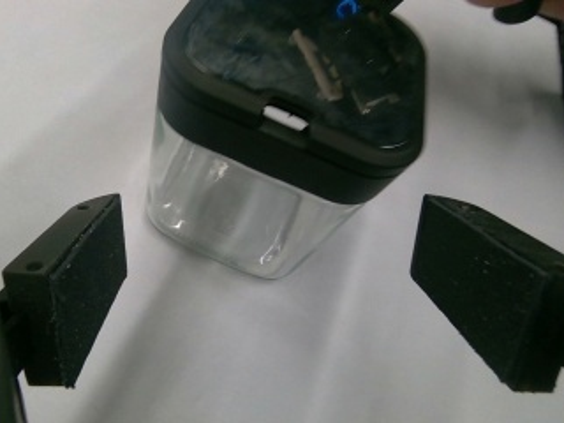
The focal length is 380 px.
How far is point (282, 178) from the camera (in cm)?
10.2
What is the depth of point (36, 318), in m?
0.07
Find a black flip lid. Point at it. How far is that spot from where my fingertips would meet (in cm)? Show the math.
Where the fingertips would meet: at (265, 218), depth ≈ 11.2 cm
Black flip lid: at (291, 90), depth ≈ 9.7 cm
Forward = object depth - fingertip depth = 9.7 - 11.2 = -1.5 cm
Right of the fingertips ≈ 0.6 cm
Down from the fingertips ≈ -3.3 cm
Straight-line distance = √(forward² + right² + down²) = √((-1.5)² + 0.6² + (-3.3)²) = 3.7 cm
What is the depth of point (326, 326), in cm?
15.8
